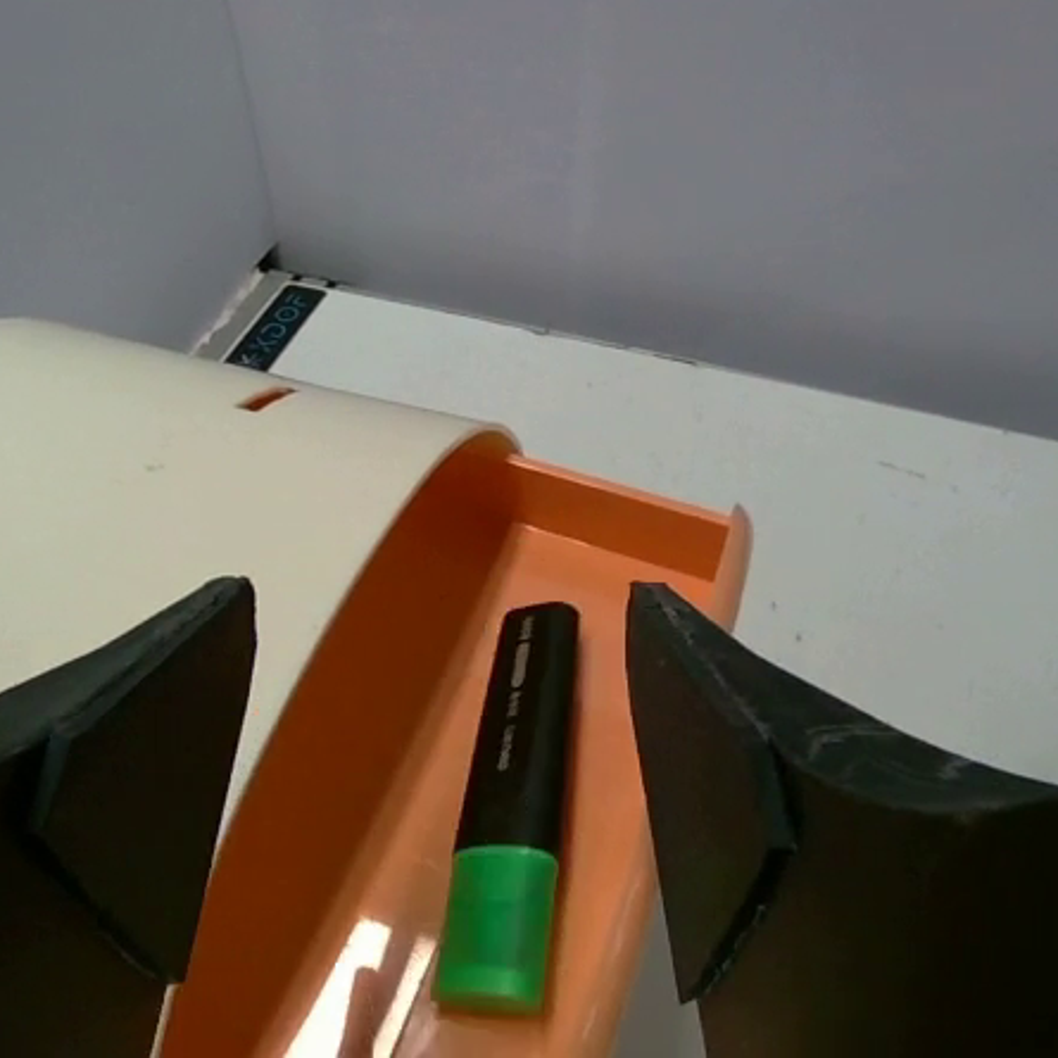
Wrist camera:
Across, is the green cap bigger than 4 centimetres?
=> no
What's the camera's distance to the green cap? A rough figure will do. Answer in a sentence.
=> Along the camera's viewing axis, the green cap is 21 centimetres out.
